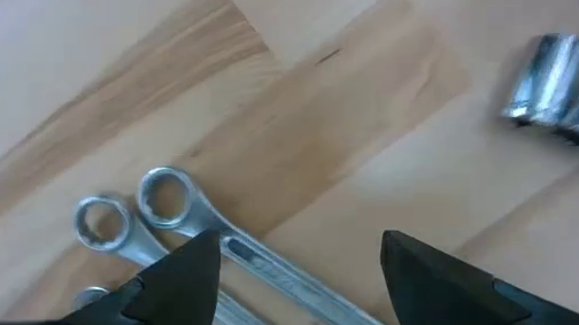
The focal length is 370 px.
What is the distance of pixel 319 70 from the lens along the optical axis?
5.38 inches

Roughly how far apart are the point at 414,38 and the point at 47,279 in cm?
17.0

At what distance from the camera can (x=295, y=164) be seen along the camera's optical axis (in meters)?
0.14

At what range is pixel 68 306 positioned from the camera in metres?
0.14

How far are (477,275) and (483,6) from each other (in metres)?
0.10

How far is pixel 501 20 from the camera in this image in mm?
133

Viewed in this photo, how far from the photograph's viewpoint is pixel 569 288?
13.5 cm

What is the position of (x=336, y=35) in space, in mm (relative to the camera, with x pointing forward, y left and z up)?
(136, -16, 45)

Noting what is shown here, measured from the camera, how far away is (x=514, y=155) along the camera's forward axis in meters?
0.13

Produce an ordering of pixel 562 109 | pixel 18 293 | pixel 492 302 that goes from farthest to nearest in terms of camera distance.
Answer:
pixel 18 293 → pixel 562 109 → pixel 492 302

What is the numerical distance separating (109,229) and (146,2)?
3.47 inches

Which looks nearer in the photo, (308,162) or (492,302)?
(492,302)

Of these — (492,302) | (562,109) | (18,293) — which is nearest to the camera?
(492,302)

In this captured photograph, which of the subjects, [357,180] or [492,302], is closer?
[492,302]

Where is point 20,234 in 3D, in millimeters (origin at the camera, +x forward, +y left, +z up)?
(144, 111, -30)

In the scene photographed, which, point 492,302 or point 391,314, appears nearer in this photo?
point 492,302

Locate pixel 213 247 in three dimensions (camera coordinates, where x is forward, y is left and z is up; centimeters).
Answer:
(9.4, 2.0, -2.2)

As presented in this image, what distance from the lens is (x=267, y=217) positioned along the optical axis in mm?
139

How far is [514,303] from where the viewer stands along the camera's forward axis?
65mm

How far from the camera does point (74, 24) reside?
0.460ft

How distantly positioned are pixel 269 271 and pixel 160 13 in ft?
0.35

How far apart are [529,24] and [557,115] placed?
0.03 m

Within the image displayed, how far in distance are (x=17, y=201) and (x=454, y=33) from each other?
0.18 m
